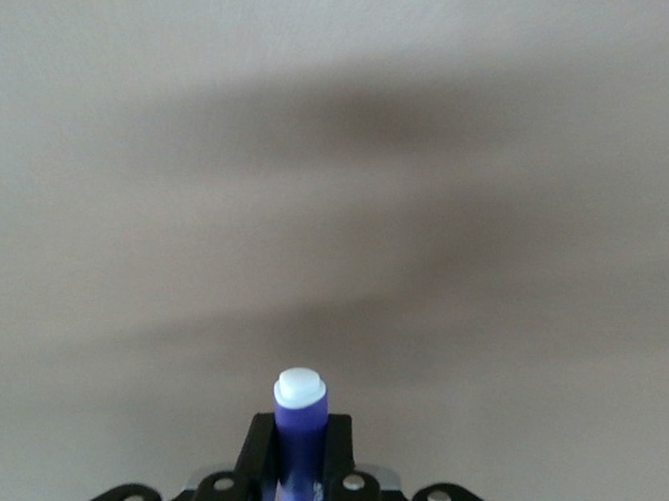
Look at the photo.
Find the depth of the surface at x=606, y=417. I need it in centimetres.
The surface at x=606, y=417 has a depth from the camera of 21.9 cm.
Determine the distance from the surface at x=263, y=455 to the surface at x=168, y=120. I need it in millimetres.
The 3D distance between the surface at x=263, y=455 and the surface at x=168, y=120 comes to 120 mm.
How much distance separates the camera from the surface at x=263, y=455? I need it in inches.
Measured from the camera, the surface at x=263, y=455 is 5.3 in away.
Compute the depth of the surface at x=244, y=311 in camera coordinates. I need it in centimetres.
In camera coordinates, the surface at x=244, y=311 has a depth of 21.2 cm.
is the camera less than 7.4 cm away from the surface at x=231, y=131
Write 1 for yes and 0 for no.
0
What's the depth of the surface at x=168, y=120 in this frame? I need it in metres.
The camera sees the surface at x=168, y=120 at a depth of 0.183 m.
